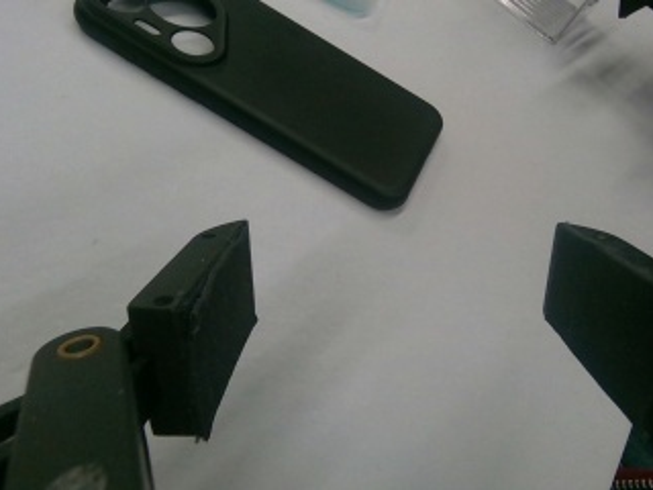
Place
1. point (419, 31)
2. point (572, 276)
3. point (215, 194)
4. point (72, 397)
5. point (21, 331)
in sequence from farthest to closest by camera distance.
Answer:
1. point (419, 31)
2. point (215, 194)
3. point (21, 331)
4. point (572, 276)
5. point (72, 397)

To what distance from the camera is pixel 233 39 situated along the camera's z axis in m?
0.208

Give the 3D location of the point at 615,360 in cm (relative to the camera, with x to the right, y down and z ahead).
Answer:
(5.4, 2.1, 7.8)

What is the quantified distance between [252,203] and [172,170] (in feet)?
0.106

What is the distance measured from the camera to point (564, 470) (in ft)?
0.510

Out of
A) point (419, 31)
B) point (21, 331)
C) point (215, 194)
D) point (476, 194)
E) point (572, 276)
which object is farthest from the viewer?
point (419, 31)

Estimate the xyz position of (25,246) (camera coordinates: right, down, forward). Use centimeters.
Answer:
(-9.3, 0.0, 14.3)

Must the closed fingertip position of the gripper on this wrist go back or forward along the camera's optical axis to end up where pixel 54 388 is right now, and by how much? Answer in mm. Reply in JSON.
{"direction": "back", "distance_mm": 52}

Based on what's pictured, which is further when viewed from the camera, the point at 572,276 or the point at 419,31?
the point at 419,31

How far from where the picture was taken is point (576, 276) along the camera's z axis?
3.49 inches

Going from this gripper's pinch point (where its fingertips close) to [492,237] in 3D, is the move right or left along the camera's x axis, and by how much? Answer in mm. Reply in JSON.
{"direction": "right", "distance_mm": 62}

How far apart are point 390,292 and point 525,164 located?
13.0 centimetres

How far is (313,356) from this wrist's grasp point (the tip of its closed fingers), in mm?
58

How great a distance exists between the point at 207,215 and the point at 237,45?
0.292 feet

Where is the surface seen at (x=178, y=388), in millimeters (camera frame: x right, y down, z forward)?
(-23, 22, 70)

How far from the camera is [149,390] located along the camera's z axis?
70 mm

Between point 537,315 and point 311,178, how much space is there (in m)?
0.116

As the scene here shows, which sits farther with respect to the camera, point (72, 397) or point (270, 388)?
point (270, 388)

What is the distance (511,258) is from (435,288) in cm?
4.8

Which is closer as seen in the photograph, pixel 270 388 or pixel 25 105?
pixel 270 388

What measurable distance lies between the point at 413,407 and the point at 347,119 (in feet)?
0.417

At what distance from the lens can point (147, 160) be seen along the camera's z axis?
6.79 inches

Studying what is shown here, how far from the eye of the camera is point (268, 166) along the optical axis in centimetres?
18.8

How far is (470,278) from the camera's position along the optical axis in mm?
189

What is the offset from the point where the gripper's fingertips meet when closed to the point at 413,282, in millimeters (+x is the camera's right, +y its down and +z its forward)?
(18, 13, 68)

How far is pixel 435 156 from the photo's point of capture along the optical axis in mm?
224

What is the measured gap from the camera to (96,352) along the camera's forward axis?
2.58 inches
